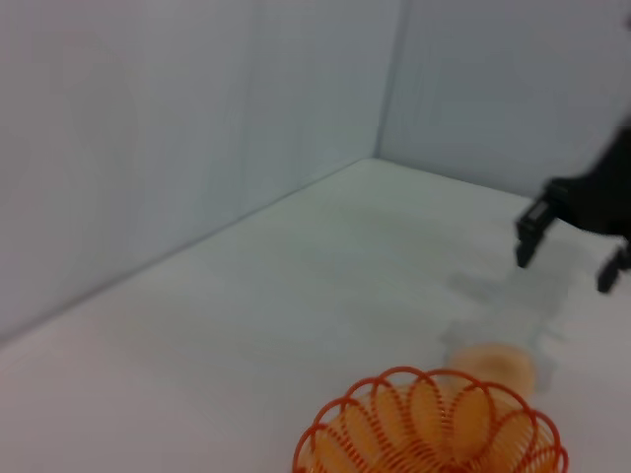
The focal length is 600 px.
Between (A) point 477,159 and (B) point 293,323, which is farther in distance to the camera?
(A) point 477,159

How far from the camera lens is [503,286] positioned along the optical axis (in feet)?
1.992

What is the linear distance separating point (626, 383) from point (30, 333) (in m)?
0.465

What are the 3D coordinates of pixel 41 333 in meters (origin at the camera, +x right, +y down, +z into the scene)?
(-0.201, 0.071, 0.457)

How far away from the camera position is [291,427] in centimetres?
39.5

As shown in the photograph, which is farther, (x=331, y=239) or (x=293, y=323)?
(x=331, y=239)

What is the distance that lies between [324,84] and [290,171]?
0.379ft

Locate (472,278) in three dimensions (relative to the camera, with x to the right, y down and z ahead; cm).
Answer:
(16.7, 4.0, 61.4)

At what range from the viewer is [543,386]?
46.8 cm

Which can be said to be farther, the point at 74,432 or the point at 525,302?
the point at 525,302

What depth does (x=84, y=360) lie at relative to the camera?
43.7cm

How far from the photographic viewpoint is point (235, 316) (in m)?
0.503

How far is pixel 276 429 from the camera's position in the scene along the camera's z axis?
393 millimetres

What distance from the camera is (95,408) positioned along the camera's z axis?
39.5cm

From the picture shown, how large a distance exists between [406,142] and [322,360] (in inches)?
21.28

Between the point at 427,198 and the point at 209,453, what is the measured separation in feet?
1.725

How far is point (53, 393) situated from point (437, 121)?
2.186 feet

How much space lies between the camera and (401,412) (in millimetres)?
381

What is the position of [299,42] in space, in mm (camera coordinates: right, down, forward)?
(-11, -214, 657)

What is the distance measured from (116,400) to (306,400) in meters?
0.127

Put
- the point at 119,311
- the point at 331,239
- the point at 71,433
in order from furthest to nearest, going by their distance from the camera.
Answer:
the point at 331,239, the point at 119,311, the point at 71,433

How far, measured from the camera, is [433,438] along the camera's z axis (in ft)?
1.252

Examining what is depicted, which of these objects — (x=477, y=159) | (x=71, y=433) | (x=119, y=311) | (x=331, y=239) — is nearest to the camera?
(x=71, y=433)
